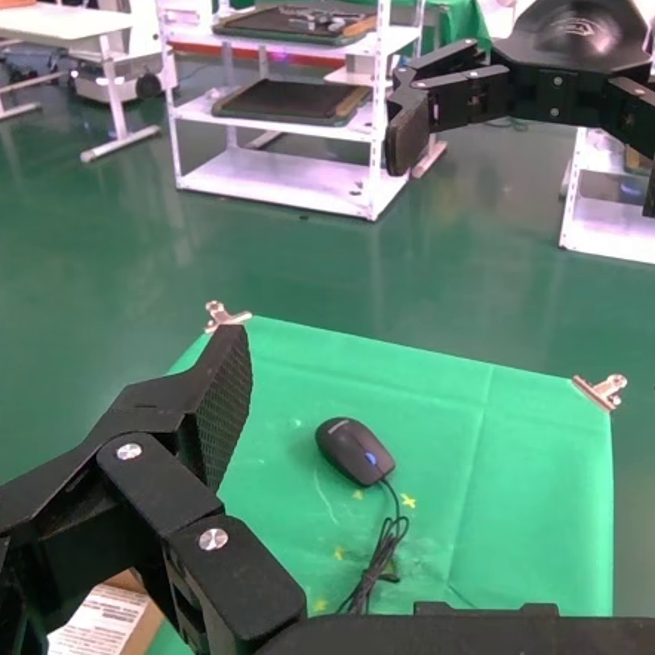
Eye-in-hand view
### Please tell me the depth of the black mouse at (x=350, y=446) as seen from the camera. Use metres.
0.691

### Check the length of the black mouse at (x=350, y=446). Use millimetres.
87

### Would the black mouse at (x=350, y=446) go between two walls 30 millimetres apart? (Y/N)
N

